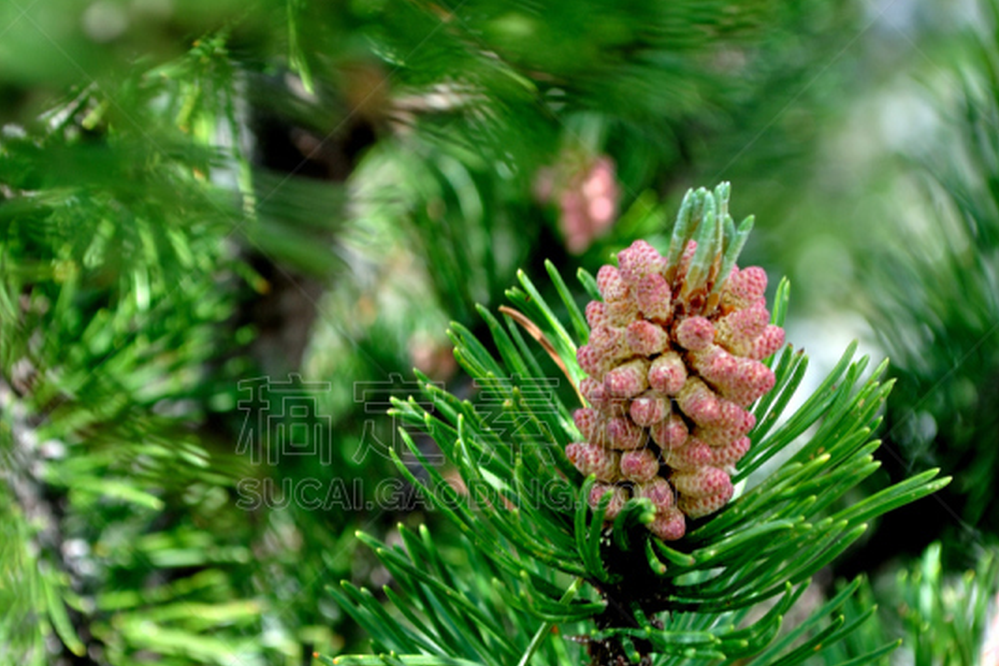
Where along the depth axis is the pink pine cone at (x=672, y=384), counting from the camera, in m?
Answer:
0.166 metres, roughly.
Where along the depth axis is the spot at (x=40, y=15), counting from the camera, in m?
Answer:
0.105 metres, roughly.
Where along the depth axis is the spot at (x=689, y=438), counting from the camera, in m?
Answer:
0.170 metres, roughly.
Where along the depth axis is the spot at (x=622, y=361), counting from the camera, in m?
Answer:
0.170 metres, roughly.
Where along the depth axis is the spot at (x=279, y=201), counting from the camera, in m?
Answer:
0.195 metres, roughly.
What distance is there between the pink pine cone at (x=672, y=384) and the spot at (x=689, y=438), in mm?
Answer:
~9 millimetres
